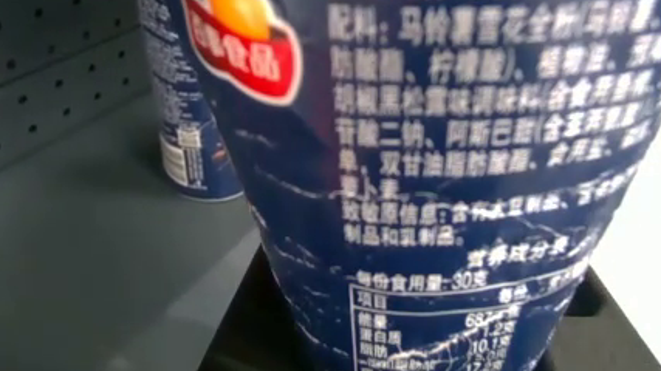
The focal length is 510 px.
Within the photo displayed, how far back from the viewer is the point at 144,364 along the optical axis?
262mm

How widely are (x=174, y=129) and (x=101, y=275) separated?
3.62 inches

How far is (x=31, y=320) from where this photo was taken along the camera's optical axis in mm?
266

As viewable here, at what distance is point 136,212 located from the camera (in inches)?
12.85

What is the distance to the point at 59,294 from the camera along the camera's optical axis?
0.28m

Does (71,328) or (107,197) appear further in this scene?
(107,197)

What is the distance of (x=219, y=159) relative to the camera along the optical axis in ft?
1.03

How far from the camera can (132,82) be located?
38.4 cm

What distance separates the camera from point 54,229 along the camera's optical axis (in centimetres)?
30.5

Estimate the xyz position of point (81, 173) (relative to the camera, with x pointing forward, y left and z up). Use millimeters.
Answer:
(338, 161, 7)

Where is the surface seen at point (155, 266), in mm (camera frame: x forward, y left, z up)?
(302, 102, -48)

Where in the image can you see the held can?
(443, 133)

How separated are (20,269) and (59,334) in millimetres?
47

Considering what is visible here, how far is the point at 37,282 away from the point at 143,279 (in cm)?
5.2

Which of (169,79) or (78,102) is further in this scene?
(78,102)

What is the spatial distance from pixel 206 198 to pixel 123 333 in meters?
0.10

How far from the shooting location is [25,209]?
1.018 feet
